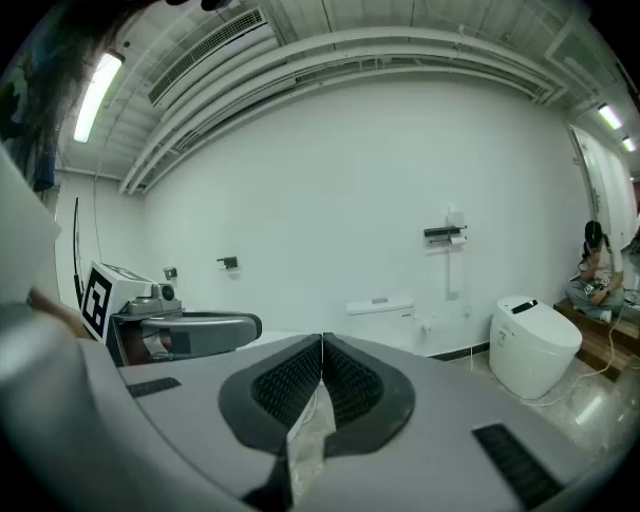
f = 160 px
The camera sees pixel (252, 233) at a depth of one hundred thirty-three centimetres.
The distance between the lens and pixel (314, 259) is one hundred twenty-two centimetres.
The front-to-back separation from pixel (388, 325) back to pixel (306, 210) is forty-three centimetres.
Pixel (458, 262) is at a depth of ninety-five centimetres.
